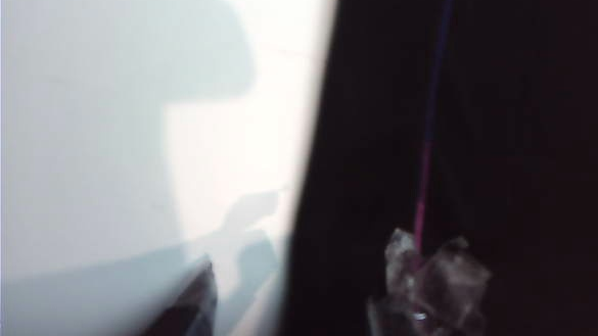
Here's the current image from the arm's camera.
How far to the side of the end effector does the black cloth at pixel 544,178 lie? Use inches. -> 3.7 in to the right
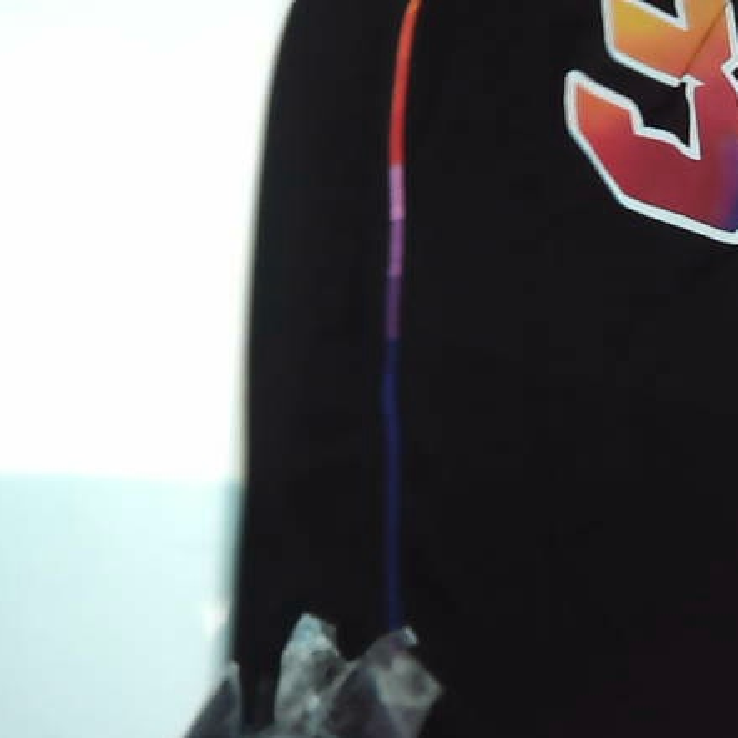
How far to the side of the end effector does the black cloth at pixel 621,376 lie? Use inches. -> 4.1 in to the right
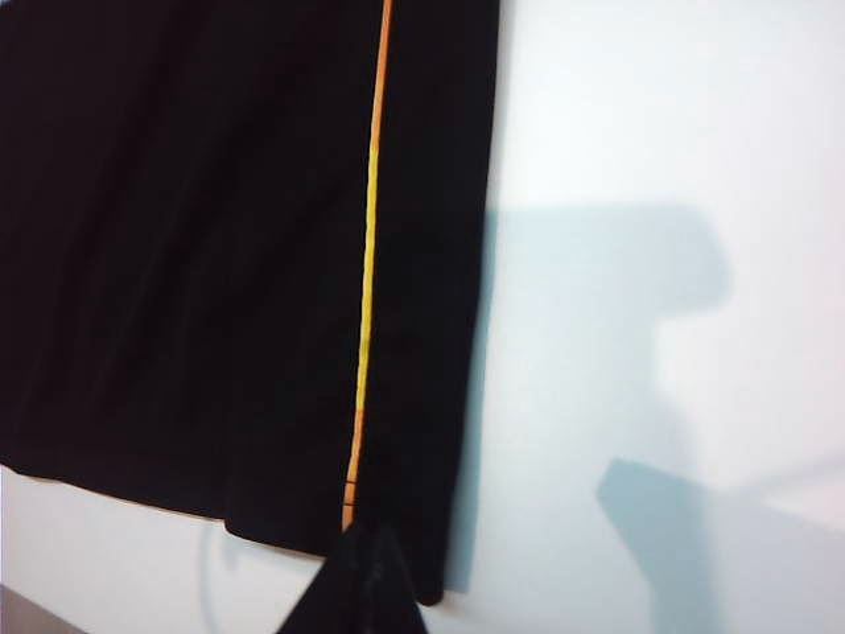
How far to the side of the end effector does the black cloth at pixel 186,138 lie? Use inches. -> 3.5 in to the left
